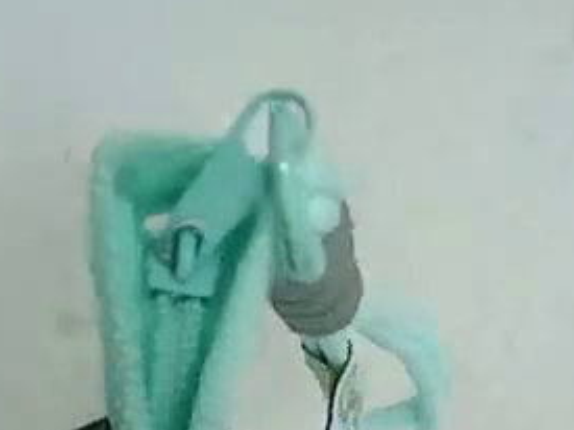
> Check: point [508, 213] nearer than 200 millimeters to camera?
No.
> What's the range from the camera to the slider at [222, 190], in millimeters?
144
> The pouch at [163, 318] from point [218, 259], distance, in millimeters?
12
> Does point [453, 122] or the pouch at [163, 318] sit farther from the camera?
point [453, 122]
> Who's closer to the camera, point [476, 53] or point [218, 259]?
point [218, 259]
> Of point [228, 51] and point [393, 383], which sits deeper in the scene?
point [228, 51]
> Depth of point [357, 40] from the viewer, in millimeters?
381
